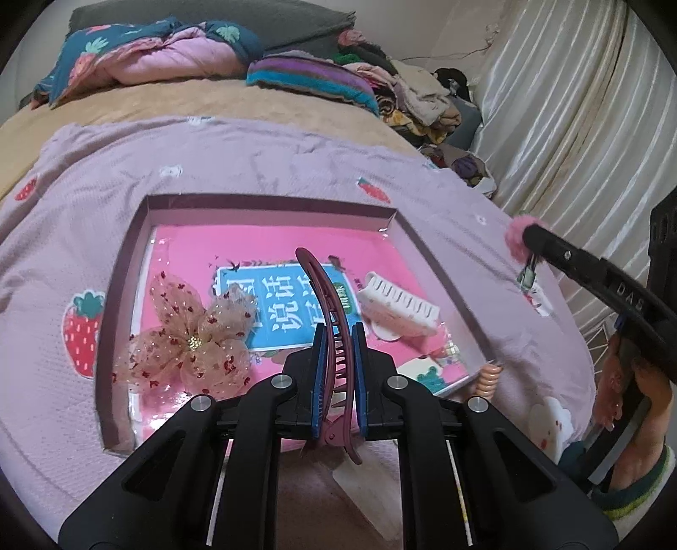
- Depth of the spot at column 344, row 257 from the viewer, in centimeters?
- Somewhere near 28.4 cm.
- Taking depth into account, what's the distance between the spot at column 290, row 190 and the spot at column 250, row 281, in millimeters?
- I'd say 163 mm.
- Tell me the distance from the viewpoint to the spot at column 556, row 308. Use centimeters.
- Its depth is about 39.3 cm.
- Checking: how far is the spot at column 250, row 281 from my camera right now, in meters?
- It's about 0.218 m away.
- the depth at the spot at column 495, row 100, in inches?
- Approximately 51.5 in.
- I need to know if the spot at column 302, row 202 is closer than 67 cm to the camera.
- yes
